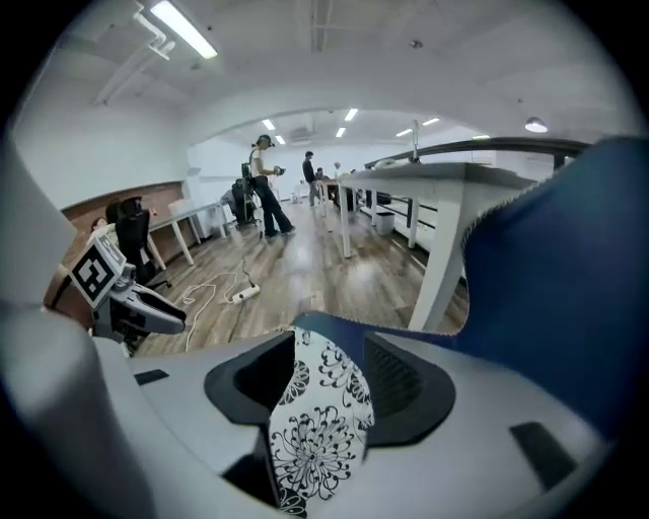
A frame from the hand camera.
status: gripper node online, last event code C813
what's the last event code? C813
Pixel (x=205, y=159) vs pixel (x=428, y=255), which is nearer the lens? pixel (x=428, y=255)
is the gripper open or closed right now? closed on a patterned object
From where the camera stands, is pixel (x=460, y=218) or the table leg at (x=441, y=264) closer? pixel (x=460, y=218)
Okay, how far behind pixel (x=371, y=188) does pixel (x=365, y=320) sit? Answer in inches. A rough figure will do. approx. 11 in
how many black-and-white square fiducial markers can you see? There is one marker, on the left.
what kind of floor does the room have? wood-look planks
